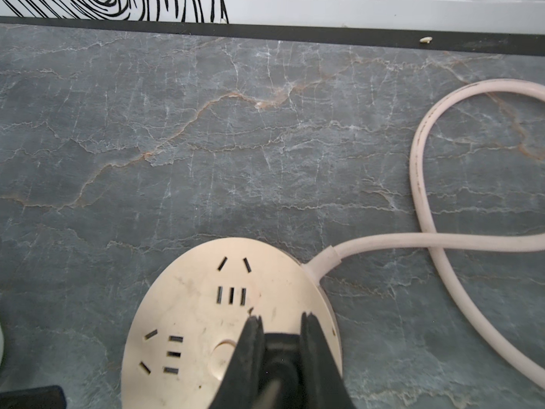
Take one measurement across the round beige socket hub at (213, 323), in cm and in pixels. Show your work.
Real size ≈ 10.5 cm
Opposite edges: (124, 349), (324, 293)
Size in the image = √((324 - 124)² + (349 - 293)²) = 208 px
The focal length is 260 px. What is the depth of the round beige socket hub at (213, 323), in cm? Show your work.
Distance = focal length · real size / size in the image = 260 · 10.5 / 208 = 13.1 cm
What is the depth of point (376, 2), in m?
0.21
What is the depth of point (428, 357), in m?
0.13
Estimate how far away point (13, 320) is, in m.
0.18
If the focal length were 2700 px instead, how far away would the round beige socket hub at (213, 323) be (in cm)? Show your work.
Distance = focal length · real size / size in the image = 2700 · 10.5 / 208 = 136.3 cm
